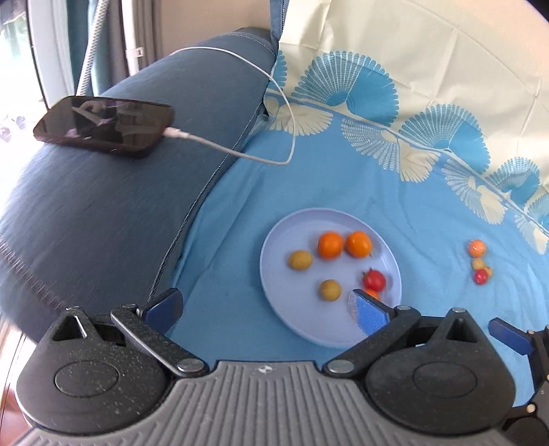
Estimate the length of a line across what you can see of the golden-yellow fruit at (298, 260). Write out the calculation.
True size ≈ 3.0 cm
Endpoints: (288, 260), (312, 260)
Apparent size = 312 − 288 = 24 px
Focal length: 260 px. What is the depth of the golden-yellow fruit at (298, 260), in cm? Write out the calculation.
Depth = focal length × true size ÷ apparent size = 260 × 3.0 ÷ 24 = 32.5 cm
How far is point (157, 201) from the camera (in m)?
0.221
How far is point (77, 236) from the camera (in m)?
0.152
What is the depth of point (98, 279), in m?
0.161
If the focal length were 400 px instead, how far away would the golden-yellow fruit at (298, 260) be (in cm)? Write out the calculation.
Depth = focal length × true size ÷ apparent size = 400 × 3.0 ÷ 24 = 50.0 cm
